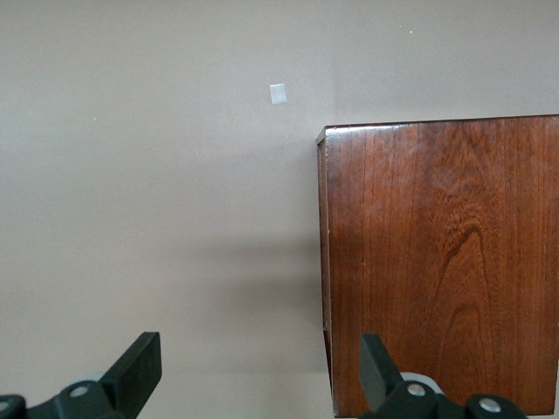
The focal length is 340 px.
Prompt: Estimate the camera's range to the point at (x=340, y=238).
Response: The depth is 37.2 centimetres.

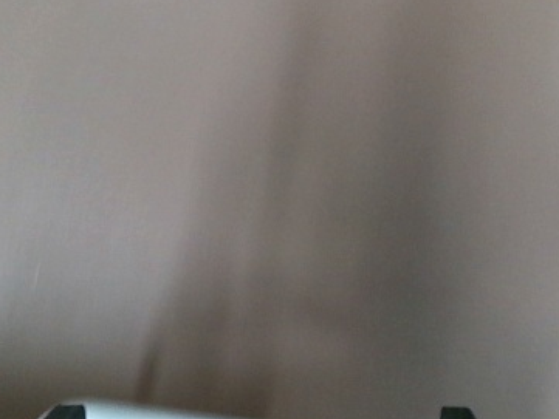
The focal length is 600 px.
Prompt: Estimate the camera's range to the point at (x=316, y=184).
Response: The depth is 38.9 centimetres.

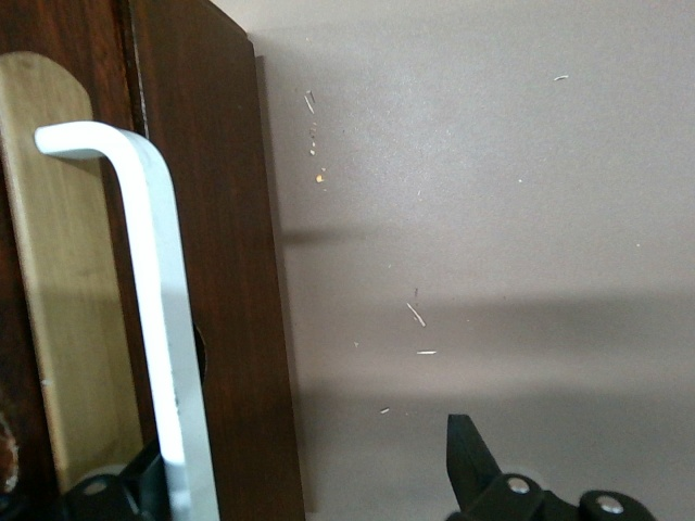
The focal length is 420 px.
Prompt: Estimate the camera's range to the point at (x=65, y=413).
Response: The depth is 11.6 centimetres.

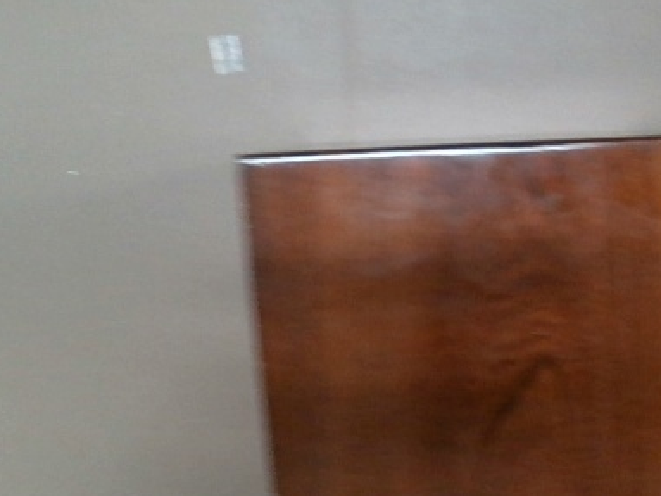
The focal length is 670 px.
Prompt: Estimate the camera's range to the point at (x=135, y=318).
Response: The depth is 60.3 centimetres.

